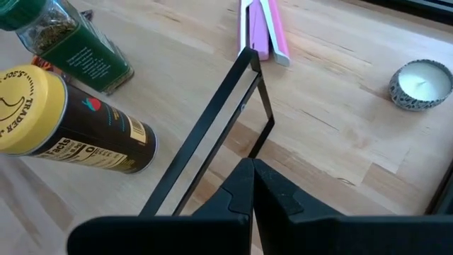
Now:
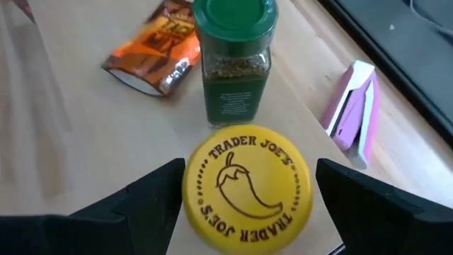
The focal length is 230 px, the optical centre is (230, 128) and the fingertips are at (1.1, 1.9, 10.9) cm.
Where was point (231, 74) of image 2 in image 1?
[49, 40]
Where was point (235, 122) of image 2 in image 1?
[118, 81]
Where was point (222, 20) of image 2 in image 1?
out of view
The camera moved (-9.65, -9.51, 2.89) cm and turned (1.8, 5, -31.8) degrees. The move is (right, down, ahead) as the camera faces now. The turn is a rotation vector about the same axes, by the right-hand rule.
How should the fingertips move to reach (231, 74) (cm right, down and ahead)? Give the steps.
In image 1: (49, 40)
Lens distortion: small
With the camera's turn undone = (49, 40) rotated by (-1.8, -5, 31.8) degrees = (96, -48)
Disparity in x = 96 - 231 = -135 px
Pixels from centre = 96 - 230 = -134 px
Depth = (focal length * move right - pixels from centre * move ahead) / disparity = (230 * (-9.65) - (-134) * 2.89) / (-135) = (-2219.5 - (-387.26)) / (-135) = -1832.24 / (-135) = 13.6 cm
Right of the camera = (x - centre x) * depth / focal length = (231 - 230) * 13.6 / 230 = 0.1 cm
Down from the camera = (y - centre y) * depth / focal length = (74 - 128) * 13.6 / 230 = -3.2 cm
Offset = (right, down, depth) - fingertips = (0.1, -3.2, 13.6) - (1.1, 1.9, 10.9) = (-1.0, -5.1, 2.7) cm
Between the fingers? no
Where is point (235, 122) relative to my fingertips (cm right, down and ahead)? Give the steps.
In image 1: (118, 81)
Lens distortion: small
With the camera's turn undone = (118, 81) rotated by (-1.8, -5, 31.8) degrees = (136, 27)
Disparity in x = 136 - 235 = -99 px
Pixels from centre = 136 - 230 = -94 px
Depth = (focal length * move right - pixels from centre * move ahead) / disparity = (230 * (-9.65) - (-94) * 2.89) / (-99) = (-2219.5 - (-271.66)) / (-99) = -1947.84 / (-99) = 19.7 cm
Right of the camera = (x - centre x) * depth / focal length = (235 - 230) * 19.7 / 230 = 0.4 cm
Down from the camera = (y - centre y) * depth / focal length = (122 - 128) * 19.7 / 230 = -0.5 cm
Offset = (right, down, depth) - fingertips = (0.4, -0.5, 19.7) - (1.1, 1.9, 10.9) = (-0.7, -2.4, 8.8) cm
Between the fingers? no
